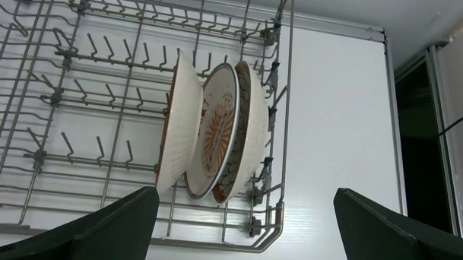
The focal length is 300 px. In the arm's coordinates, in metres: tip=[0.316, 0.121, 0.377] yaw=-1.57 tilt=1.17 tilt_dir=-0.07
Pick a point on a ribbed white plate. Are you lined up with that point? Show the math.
Ribbed white plate: pixel (179, 128)
Spot straight below the gripper: (212, 232)
Gap right in the image ~ -0.048 m
Gap up in the image ~ 0.101 m
Image right, in the arm's axes = (cos(yaw), sin(yaw)) = (cos(-1.57), sin(-1.57)) = (0.001, -1.000)
Image up, in the arm's axes = (-sin(yaw), cos(yaw)) = (1.000, 0.001)
Move = gap right * image right + gap up * image up = -0.048 * (0.001, -1.000) + 0.101 * (1.000, 0.001) = (0.101, 0.048) m
New position = tip + move = (0.316, 0.121) + (0.101, 0.048) = (0.417, 0.169) m
Length of the move = sqrt(0.101**2 + 0.048**2) = 0.112 m
Lined up (within 0.02 m)? 0.112 >= 0.02, so no
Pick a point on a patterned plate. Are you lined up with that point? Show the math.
Patterned plate: pixel (218, 132)
Spot straight below the gripper: (212, 232)
Gap right in the image ~ -0.001 m
Gap up in the image ~ 0.123 m
Image right, in the arm's axes = (cos(yaw), sin(yaw)) = (cos(-1.57), sin(-1.57)) = (0.001, -1.000)
Image up, in the arm's axes = (-sin(yaw), cos(yaw)) = (1.000, 0.001)
Move = gap right * image right + gap up * image up = -0.001 * (0.001, -1.000) + 0.123 * (1.000, 0.001) = (0.123, 0.001) m
New position = tip + move = (0.316, 0.121) + (0.123, 0.001) = (0.439, 0.122) m
Length of the move = sqrt(0.123**2 + 0.001**2) = 0.123 m
Lined up (within 0.02 m)? 0.123 >= 0.02, so no
